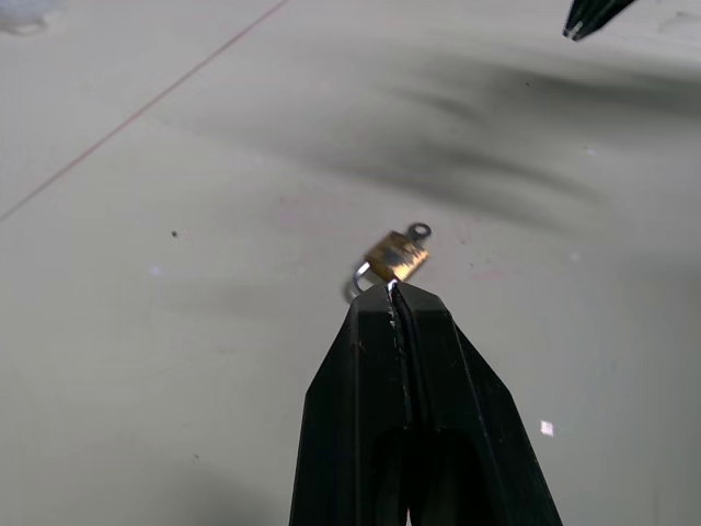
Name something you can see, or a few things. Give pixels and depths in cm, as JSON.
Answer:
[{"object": "padlock", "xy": [395, 255], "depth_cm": 20.7}]

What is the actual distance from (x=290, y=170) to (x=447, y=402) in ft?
0.702

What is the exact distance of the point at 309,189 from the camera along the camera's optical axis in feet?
0.804

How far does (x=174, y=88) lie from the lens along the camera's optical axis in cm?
31.7

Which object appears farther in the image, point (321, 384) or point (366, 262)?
point (366, 262)

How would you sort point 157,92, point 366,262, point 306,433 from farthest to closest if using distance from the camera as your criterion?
point 157,92 > point 366,262 > point 306,433

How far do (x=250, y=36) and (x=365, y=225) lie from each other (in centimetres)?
24.3

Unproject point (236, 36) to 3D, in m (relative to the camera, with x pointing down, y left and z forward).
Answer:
(-0.198, 0.097, 0.368)

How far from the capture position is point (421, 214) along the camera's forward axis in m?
0.234

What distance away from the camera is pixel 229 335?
0.612 ft

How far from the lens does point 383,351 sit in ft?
0.227

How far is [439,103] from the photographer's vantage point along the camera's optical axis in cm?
30.1

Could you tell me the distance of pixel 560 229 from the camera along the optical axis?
0.756 feet

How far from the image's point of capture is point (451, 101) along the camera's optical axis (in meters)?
0.303

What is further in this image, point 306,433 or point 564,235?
point 564,235

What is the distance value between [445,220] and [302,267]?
0.081m

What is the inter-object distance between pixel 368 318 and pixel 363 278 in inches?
5.17

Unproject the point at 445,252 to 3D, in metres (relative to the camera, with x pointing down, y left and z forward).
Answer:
(-0.007, -0.048, 0.218)
